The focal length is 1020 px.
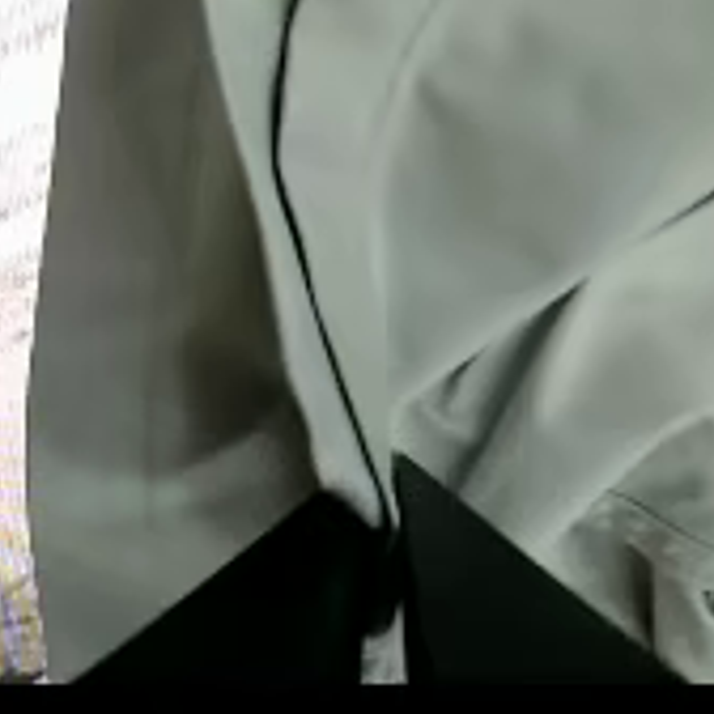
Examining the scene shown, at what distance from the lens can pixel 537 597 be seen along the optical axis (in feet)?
0.42

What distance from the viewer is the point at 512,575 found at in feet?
0.43

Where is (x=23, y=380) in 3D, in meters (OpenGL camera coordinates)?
(-0.061, -0.004, -0.186)

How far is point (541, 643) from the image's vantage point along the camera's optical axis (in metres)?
0.12

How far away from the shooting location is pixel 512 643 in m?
0.12

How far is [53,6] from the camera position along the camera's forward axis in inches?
6.57

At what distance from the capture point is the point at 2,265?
0.588ft

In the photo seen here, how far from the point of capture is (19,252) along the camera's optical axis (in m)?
0.18

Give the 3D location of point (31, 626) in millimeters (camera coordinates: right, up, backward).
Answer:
(-64, -53, -201)

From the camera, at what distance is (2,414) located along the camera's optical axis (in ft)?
0.62

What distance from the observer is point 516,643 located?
11.9 cm

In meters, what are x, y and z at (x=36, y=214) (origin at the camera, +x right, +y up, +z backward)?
(-0.056, 0.025, -0.177)
